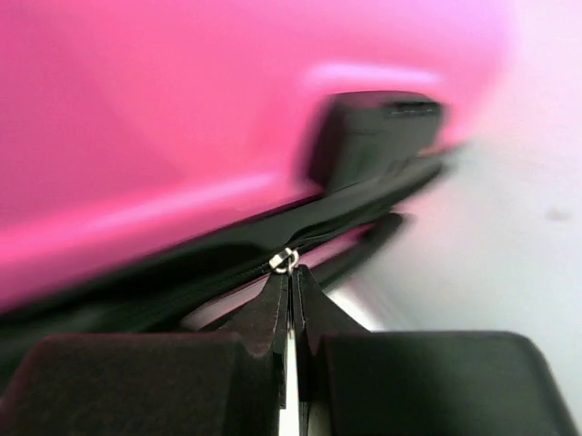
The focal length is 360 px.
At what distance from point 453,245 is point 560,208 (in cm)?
9.1

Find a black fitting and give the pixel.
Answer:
[374, 136]

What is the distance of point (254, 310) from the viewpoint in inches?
3.79

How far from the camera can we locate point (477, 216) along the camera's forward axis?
0.306 meters

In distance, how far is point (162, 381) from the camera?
0.103 ft

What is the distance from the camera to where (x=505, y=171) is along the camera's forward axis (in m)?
0.281

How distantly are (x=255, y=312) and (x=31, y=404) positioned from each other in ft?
0.217

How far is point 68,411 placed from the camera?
0.098ft

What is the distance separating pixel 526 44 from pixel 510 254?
0.523 feet

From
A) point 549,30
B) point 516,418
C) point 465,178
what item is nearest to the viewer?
point 516,418

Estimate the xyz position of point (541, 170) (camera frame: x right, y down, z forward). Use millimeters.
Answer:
(180, -38, 261)

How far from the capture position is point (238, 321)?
0.290 ft

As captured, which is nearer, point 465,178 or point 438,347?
point 438,347

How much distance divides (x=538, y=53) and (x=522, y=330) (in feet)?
0.715

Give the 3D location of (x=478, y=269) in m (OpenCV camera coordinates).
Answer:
(0.160, 0.042, 0.314)

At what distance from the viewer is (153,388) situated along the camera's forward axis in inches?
1.22

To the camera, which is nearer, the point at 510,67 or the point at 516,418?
the point at 516,418

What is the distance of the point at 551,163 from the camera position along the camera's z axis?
25.5 centimetres
